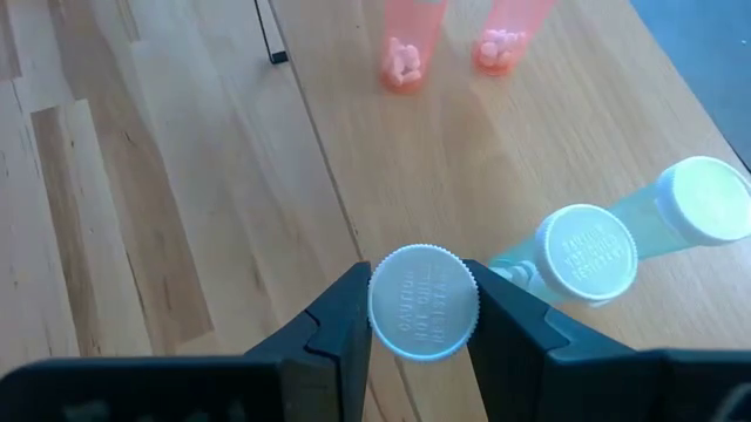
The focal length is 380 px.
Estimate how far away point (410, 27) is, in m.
0.151
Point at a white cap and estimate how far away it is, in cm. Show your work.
Position in the image: (424, 300)
Edges: (423, 245), (423, 361)
Size in pixels = 361 - 245 = 116 px
Physical size: about 2.7 cm
Depth = focal length * physical size / size in pixels = 380 * 2.7 / 116 = 8.8 cm
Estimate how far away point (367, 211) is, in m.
0.163
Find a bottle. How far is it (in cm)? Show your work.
Position in the image: (687, 211)
Edges: (673, 165), (689, 247)
Size in pixels = sqrt((689 - 673)^2 + (247 - 165)^2) = 84 px
Physical size: about 2.5 cm
Depth = focal length * physical size / size in pixels = 380 * 2.5 / 84 = 11.3 cm
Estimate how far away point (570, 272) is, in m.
0.098
